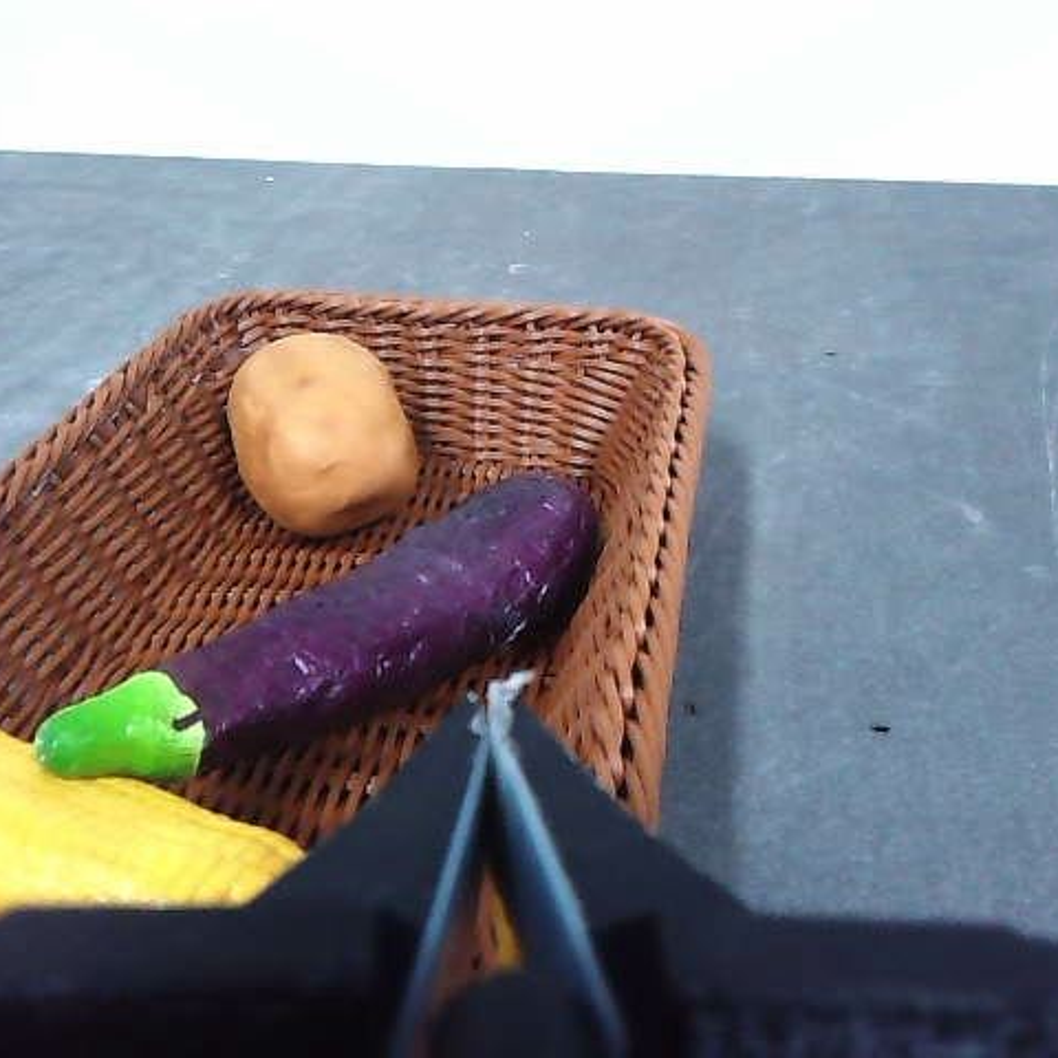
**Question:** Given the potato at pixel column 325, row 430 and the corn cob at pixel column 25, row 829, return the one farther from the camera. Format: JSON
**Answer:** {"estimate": "potato"}

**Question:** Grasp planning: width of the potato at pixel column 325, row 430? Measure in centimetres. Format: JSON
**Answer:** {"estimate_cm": 5.5}

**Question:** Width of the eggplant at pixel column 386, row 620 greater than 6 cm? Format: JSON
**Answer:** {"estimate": false}

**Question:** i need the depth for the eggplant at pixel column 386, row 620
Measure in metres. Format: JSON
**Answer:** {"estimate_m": 0.245}

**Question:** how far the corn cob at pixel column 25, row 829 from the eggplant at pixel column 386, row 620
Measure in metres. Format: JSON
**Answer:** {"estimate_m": 0.090}

